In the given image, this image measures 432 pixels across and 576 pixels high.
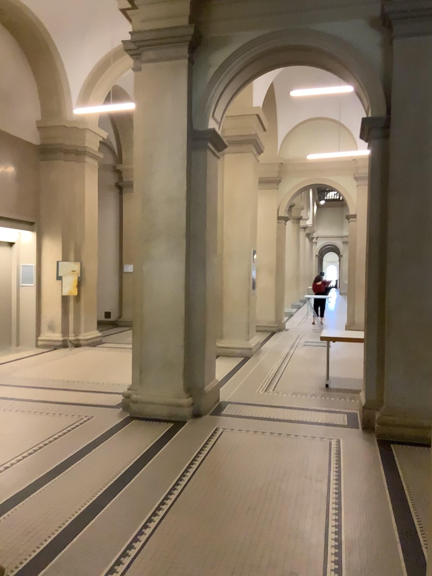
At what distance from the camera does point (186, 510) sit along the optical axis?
3230 millimetres

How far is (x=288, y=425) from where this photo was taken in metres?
4.92

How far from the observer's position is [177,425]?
4930 mm

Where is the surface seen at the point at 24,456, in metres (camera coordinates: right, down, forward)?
(-1.61, 1.48, 4.07)

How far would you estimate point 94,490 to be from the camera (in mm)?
3510

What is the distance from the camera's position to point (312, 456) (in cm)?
418

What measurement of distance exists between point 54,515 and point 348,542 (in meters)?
1.88

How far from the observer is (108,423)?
4.95 metres

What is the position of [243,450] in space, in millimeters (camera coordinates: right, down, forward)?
(251, 1516, 4328)

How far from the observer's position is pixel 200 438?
4570mm

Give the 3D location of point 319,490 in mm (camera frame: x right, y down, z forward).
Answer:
(772, 1544, 3553)

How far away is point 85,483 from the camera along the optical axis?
3615 millimetres

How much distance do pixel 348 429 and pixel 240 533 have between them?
222cm

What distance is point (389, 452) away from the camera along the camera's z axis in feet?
14.0
